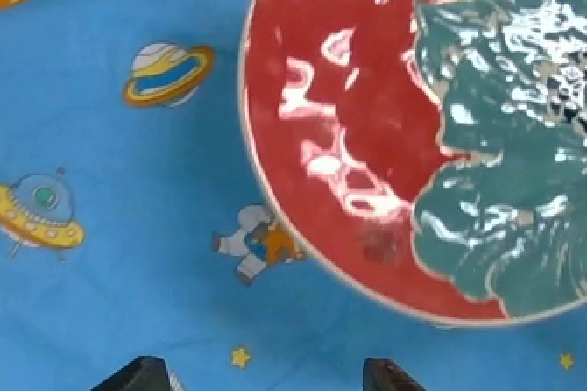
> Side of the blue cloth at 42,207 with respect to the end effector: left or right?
Left
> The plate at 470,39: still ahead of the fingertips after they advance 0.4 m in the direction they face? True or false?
False
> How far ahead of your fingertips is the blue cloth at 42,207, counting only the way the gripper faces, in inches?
Roughly 7.3 in
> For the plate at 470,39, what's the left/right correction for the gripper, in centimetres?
8.6 cm right
